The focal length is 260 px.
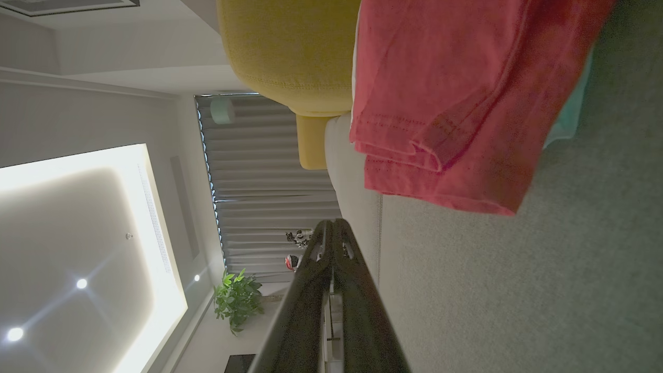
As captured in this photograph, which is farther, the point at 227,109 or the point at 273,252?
the point at 273,252

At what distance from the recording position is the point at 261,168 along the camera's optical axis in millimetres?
3904

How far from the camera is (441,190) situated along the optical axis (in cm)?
12.3

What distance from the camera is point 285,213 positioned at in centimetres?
406.6

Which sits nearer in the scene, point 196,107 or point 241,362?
point 241,362

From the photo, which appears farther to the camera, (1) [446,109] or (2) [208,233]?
(2) [208,233]

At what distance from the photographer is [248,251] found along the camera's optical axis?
4.15 m

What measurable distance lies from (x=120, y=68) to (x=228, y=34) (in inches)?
69.44

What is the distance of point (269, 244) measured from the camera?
4142 mm

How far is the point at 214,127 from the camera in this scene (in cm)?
375.4

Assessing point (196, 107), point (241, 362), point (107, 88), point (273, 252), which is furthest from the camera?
point (273, 252)

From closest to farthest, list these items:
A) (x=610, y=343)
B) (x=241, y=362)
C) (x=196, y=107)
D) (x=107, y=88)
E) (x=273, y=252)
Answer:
(x=610, y=343) < (x=107, y=88) < (x=241, y=362) < (x=196, y=107) < (x=273, y=252)

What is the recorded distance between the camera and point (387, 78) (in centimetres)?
15.6

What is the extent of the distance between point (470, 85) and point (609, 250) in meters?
0.09

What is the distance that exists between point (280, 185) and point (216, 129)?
1199mm

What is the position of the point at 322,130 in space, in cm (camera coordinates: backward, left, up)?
(-289.4, 10.4, 61.1)

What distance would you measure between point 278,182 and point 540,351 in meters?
3.95

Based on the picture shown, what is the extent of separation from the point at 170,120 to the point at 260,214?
69.16 inches

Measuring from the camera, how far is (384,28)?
0.16 metres

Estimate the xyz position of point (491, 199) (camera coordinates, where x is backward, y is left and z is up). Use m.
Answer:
(-0.107, -0.066, -0.005)

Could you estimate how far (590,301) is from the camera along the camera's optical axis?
4.18 inches

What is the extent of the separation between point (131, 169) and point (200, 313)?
7.268ft

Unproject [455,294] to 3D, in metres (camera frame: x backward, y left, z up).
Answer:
(-0.202, -0.100, -0.087)
